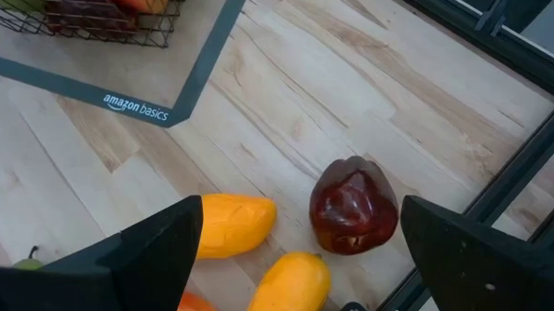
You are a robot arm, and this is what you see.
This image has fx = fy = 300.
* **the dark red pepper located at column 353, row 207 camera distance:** 23.7 centimetres
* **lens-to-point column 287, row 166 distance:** 32.3 centimetres
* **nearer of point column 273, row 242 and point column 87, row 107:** Point column 273, row 242
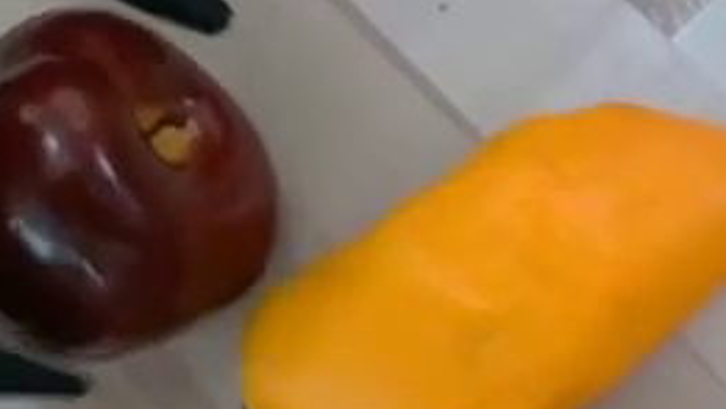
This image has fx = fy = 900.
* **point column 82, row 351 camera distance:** 18.2 centimetres
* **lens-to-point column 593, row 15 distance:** 21.9 centimetres
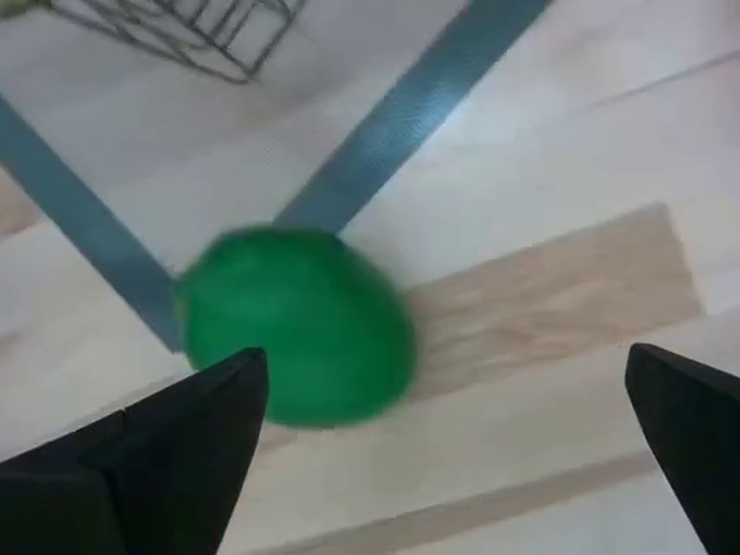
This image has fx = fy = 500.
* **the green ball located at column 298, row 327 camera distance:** 15.6 centimetres
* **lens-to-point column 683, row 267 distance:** 18.0 centimetres
